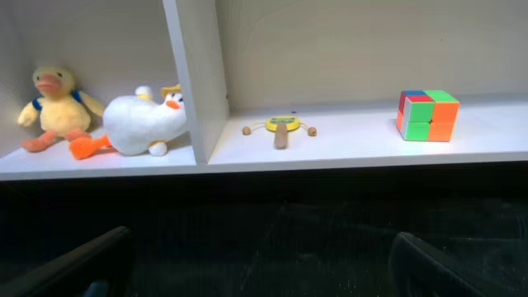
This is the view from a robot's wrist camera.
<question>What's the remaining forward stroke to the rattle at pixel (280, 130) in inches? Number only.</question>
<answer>10.3</answer>
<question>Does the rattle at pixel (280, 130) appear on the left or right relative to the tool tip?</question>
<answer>right</answer>
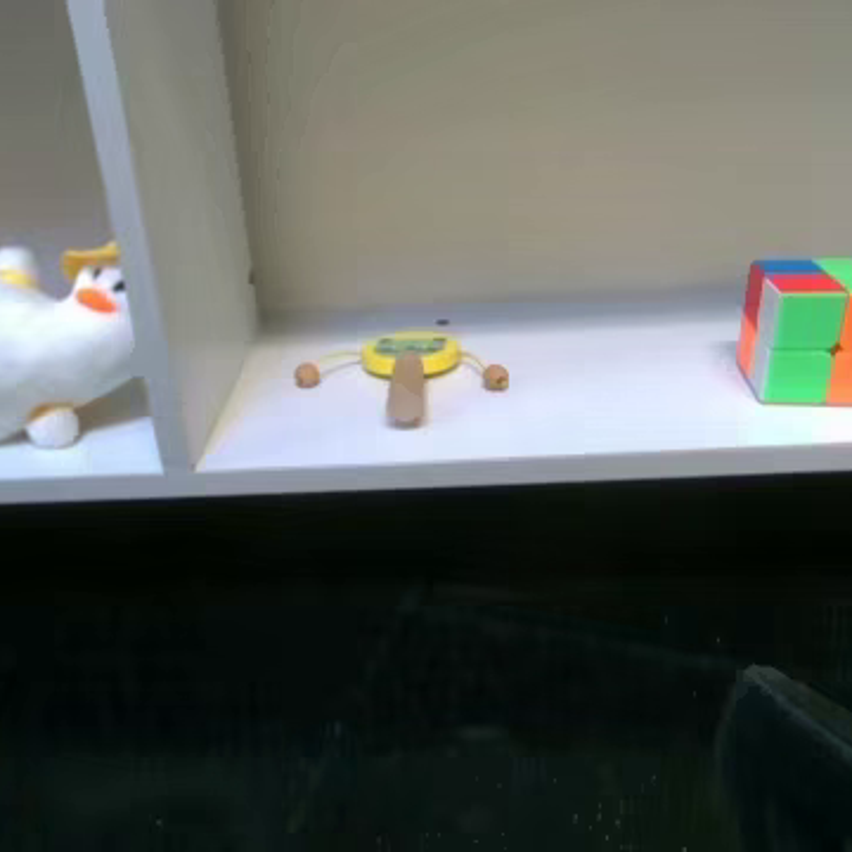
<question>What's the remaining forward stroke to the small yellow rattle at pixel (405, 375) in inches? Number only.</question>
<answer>10.4</answer>
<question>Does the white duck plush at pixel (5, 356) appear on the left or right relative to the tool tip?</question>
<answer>left</answer>
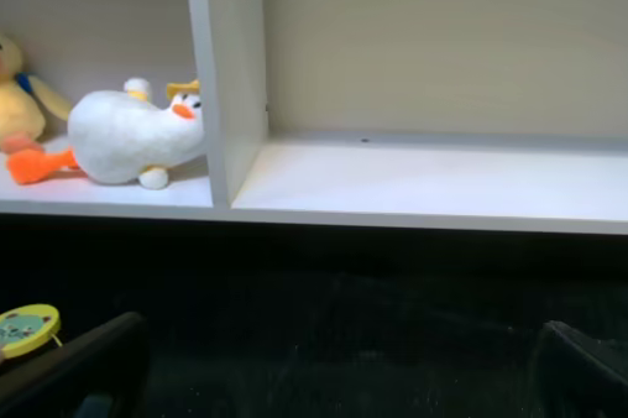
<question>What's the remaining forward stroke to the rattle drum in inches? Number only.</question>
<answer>5.2</answer>
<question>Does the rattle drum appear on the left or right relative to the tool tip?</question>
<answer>left</answer>
